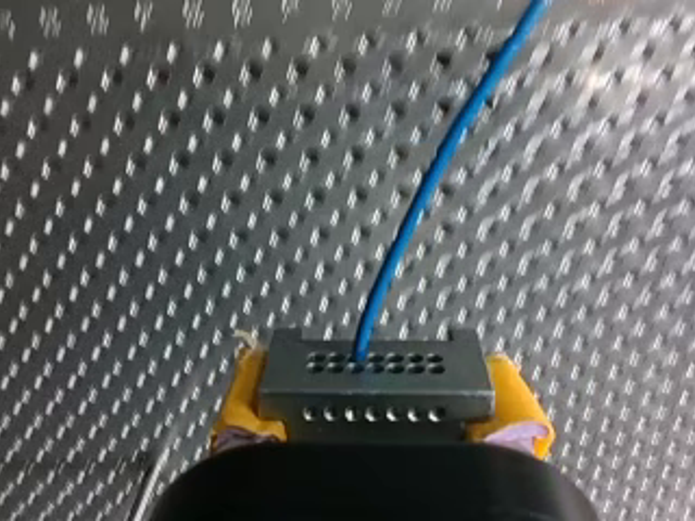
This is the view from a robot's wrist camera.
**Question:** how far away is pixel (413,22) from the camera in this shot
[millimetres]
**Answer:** It's roughly 263 millimetres from the lens.

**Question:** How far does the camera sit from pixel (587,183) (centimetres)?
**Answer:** It's about 29.2 centimetres away.

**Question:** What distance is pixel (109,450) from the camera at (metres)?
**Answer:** Close to 0.404 metres.

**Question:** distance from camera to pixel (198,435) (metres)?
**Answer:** It's roughly 0.392 metres from the lens.

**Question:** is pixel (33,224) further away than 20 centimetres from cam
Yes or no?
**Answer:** yes

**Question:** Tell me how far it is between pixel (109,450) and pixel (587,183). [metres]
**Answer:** Approximately 0.315 metres.

